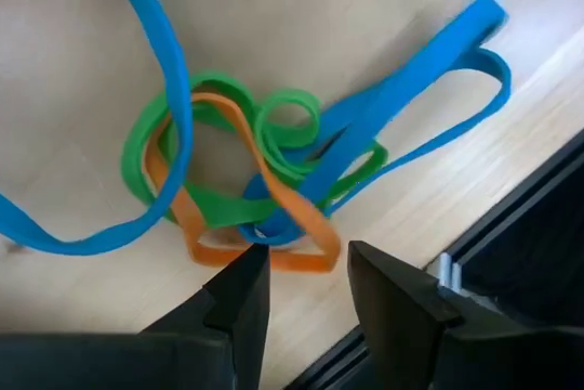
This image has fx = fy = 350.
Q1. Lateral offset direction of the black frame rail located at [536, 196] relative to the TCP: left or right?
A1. Right.

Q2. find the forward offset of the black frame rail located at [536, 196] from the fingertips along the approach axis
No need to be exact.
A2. Around 38 millimetres to go.

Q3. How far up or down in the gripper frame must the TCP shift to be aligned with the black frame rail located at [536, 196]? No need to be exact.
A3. Jog 7 millimetres up.

